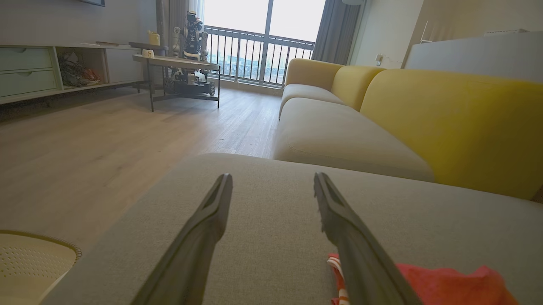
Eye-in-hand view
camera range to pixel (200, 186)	38.1 centimeters
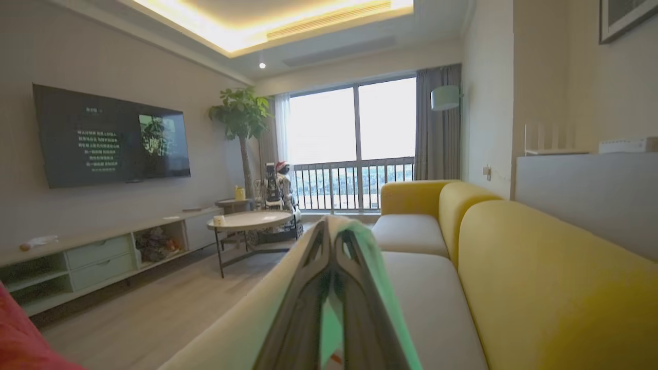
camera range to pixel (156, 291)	199.0 centimeters
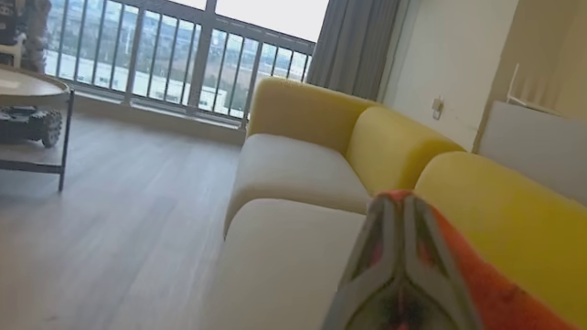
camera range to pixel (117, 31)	334.9 centimeters
